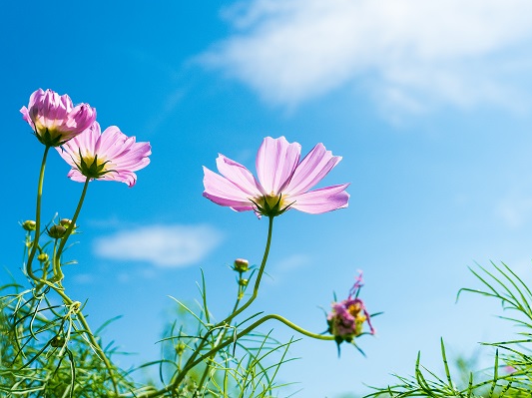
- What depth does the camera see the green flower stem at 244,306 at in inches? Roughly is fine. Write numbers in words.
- Twenty inches.
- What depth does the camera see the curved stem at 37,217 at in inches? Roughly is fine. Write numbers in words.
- Twenty-one inches.
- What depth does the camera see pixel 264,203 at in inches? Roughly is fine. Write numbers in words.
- Twenty-two inches.
